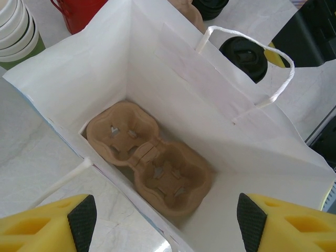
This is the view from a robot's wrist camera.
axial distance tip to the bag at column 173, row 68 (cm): 14
